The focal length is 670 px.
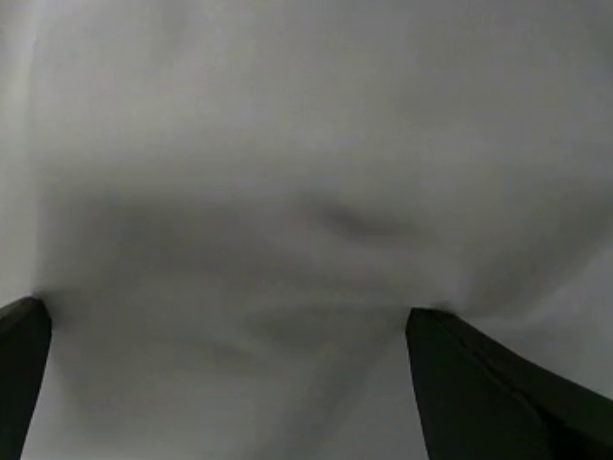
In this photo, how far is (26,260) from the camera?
0.148 m

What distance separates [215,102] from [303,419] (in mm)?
81

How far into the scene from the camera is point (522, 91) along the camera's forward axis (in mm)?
126

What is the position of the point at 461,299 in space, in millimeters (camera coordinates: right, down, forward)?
(33, 15, 146)

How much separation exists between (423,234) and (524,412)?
55 mm

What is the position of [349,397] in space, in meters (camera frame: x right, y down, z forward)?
(0.010, 0.040, 0.160)

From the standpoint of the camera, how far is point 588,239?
137mm

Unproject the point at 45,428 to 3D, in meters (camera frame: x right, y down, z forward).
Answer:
(-0.070, 0.054, 0.175)

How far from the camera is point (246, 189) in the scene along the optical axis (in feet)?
0.454

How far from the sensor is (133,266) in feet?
0.487

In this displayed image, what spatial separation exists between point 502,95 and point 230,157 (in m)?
0.053

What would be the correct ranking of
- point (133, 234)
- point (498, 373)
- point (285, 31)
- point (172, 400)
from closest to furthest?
point (498, 373), point (285, 31), point (133, 234), point (172, 400)

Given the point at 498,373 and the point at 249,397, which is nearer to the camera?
the point at 498,373

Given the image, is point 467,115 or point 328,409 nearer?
point 467,115

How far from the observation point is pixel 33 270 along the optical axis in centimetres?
14.9

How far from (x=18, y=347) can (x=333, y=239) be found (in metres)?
0.067

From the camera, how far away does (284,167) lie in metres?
0.136

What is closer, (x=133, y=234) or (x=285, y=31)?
(x=285, y=31)

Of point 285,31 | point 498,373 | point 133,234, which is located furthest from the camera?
point 133,234

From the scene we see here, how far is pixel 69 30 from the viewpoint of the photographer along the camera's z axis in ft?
0.409

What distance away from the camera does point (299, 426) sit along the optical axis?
0.544ft

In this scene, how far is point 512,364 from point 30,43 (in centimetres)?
10.4
